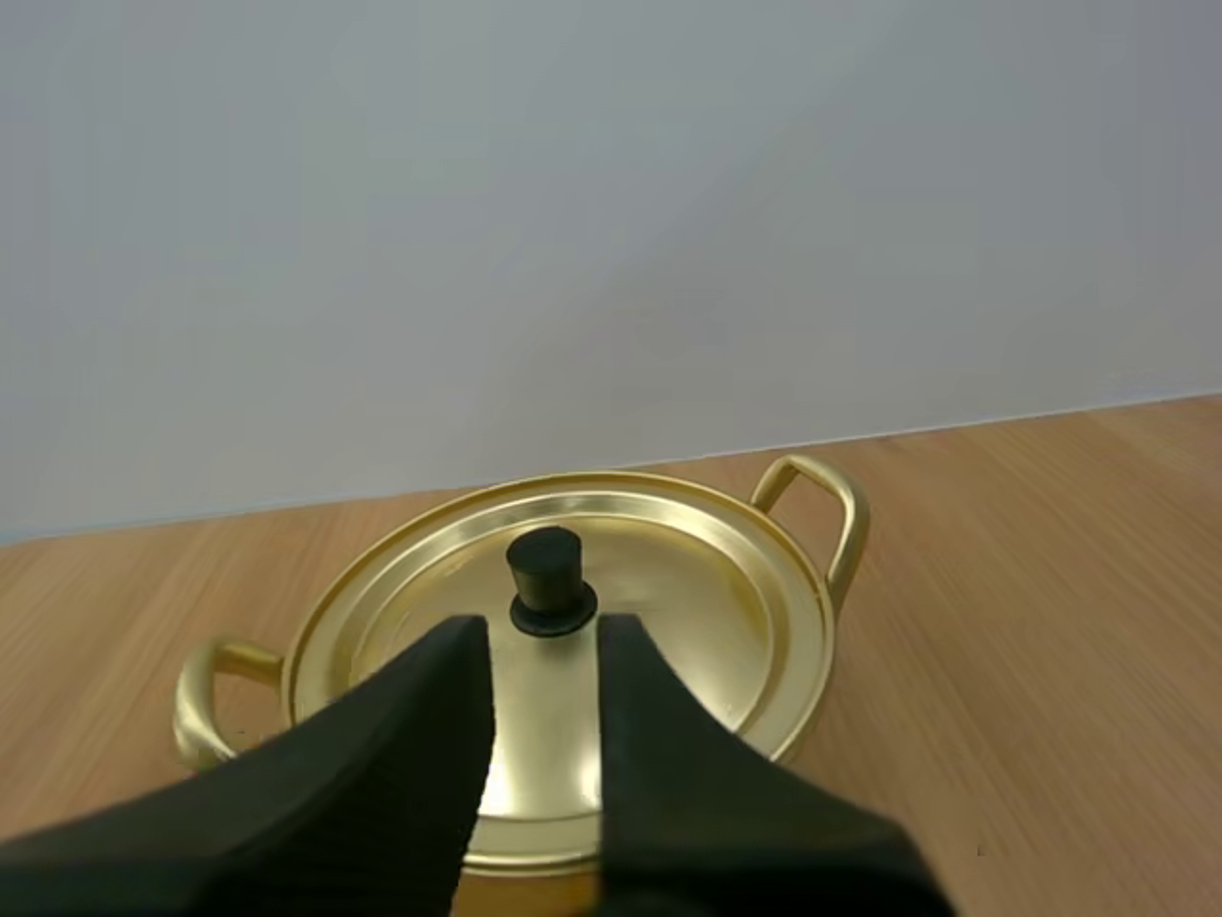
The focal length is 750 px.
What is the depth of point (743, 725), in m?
0.196
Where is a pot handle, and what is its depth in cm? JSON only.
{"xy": [774, 482], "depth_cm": 27.9}
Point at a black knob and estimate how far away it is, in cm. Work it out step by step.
Position in the image: (554, 602)
Opposite edges: (533, 530), (561, 635)
Span in the image = sqrt((561 - 533)^2 + (635 - 530)^2) = 109 px
Actual span: about 3.3 cm
Depth = focal length * actual span / span in the image = 750 * 3.3 / 109 = 22.7 cm
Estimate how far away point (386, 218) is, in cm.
36.3
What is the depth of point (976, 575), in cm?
33.8
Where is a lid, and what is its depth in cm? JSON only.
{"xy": [732, 602], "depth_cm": 24.4}
